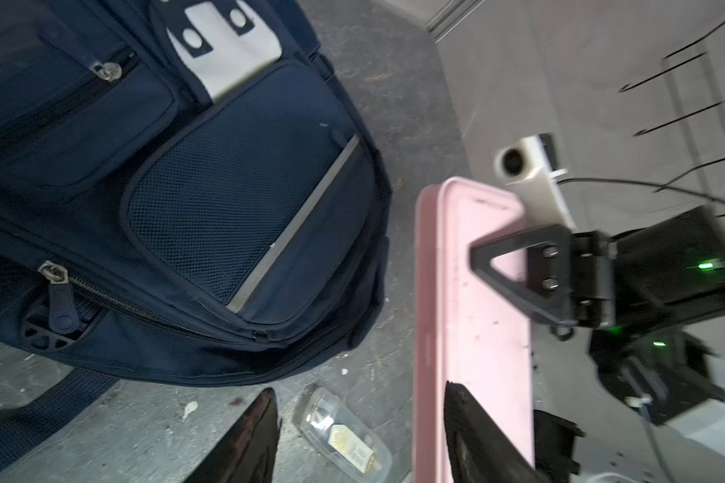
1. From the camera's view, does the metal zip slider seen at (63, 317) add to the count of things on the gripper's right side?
no
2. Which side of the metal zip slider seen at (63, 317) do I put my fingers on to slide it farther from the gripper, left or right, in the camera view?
right
